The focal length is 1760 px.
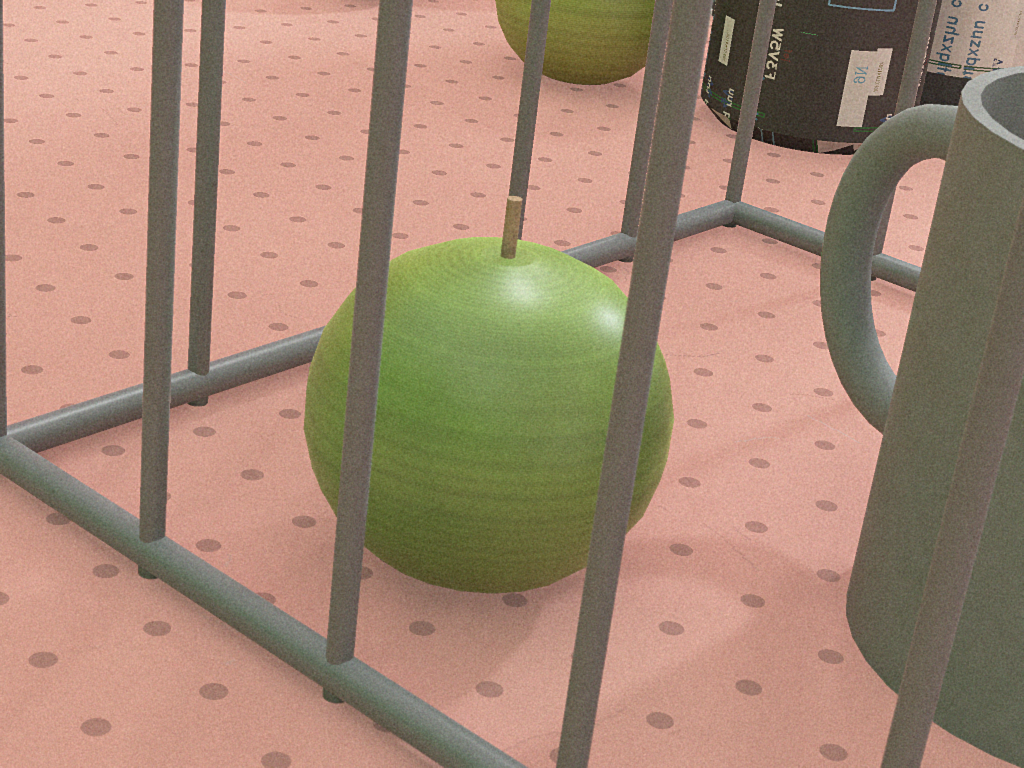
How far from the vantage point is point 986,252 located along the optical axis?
0.866ft

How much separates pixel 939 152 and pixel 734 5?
0.260 meters

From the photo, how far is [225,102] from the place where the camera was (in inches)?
21.55

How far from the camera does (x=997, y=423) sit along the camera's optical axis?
185 mm

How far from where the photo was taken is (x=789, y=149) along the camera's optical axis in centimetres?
57.1

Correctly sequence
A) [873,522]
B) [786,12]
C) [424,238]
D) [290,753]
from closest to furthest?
[290,753], [873,522], [424,238], [786,12]

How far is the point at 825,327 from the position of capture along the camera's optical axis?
347mm

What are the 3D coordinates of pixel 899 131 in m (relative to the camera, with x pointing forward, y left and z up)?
(0.323, -0.071, 0.046)

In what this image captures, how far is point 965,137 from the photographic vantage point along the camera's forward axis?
27.1 cm

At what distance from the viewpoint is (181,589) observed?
0.954ft

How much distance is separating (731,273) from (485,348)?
0.199m

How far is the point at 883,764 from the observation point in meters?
0.206

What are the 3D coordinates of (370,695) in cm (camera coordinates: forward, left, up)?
(26.6, 2.1, -4.7)

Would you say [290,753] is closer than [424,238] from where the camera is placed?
Yes

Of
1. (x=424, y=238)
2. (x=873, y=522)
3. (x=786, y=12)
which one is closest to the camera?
(x=873, y=522)

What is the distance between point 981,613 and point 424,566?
0.089 meters

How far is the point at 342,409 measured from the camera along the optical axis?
284mm

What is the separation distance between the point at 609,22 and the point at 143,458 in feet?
1.085

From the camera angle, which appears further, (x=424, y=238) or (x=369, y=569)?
(x=424, y=238)

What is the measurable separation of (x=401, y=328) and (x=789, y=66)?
308 millimetres

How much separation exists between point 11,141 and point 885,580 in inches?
11.81

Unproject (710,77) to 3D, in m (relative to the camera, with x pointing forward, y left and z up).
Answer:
(0.583, -0.066, 0.101)

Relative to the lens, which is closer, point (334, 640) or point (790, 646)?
point (334, 640)
